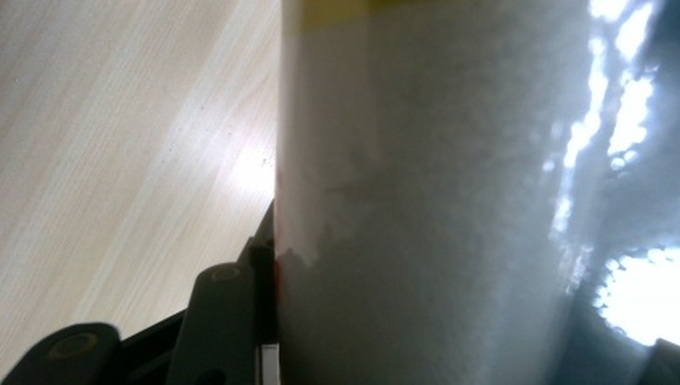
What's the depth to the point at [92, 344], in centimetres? 5.7
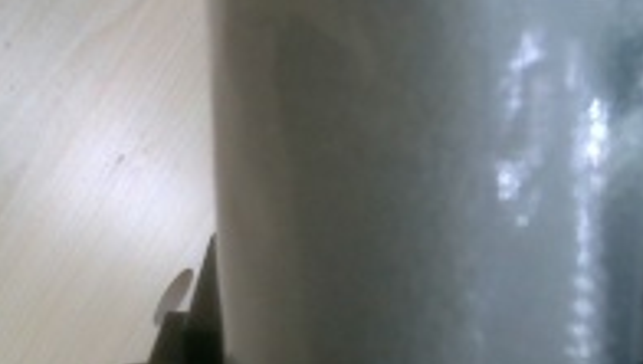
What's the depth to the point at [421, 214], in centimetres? 5.9
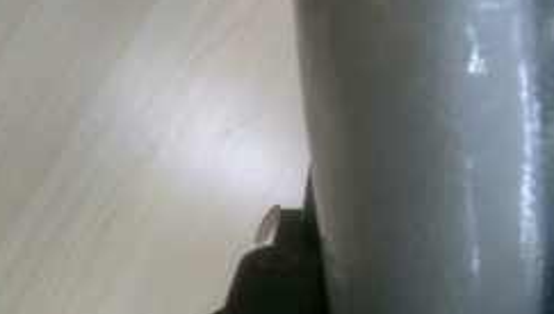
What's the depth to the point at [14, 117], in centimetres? 22.7
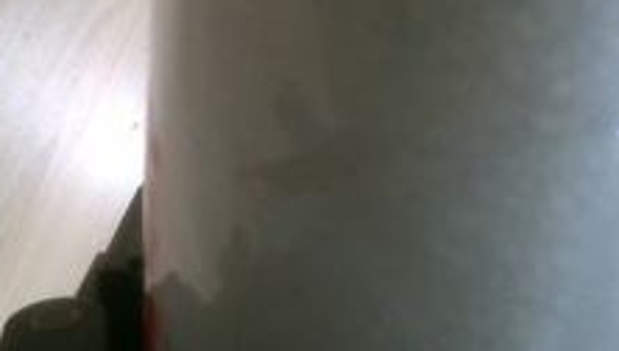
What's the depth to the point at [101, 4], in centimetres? 27.2
